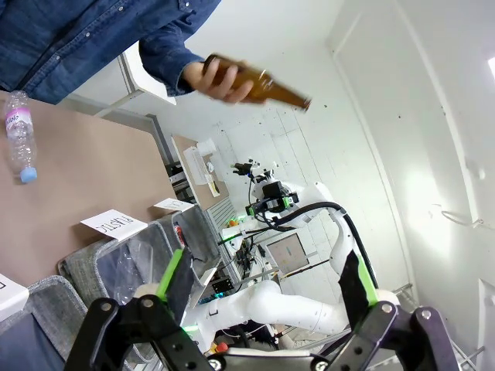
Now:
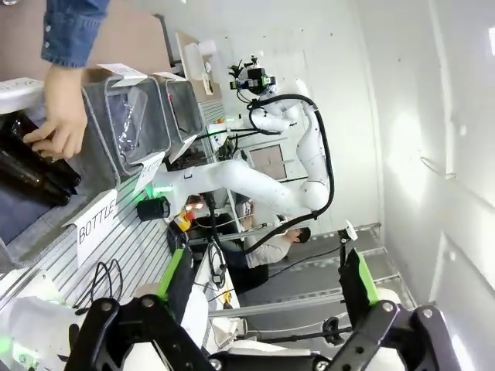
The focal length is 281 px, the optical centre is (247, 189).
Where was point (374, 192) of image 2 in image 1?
[400, 256]
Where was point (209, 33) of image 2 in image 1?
[205, 128]
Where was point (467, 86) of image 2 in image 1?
[476, 127]
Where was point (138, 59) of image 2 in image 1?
[134, 192]
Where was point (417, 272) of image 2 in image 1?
[459, 324]
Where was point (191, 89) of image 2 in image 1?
[200, 212]
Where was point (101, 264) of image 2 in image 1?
out of view
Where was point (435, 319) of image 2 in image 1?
on the gripper
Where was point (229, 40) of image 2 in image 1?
[225, 132]
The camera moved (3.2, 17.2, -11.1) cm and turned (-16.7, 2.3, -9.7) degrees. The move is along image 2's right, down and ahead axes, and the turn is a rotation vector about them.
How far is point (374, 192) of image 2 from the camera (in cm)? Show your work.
In image 1: (400, 256)
Lens distortion: too large to triangulate
Depth by eye ~ 382.9 cm
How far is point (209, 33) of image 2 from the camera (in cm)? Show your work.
In image 1: (205, 128)
Lens distortion: too large to triangulate
Depth by eye ~ 332.0 cm
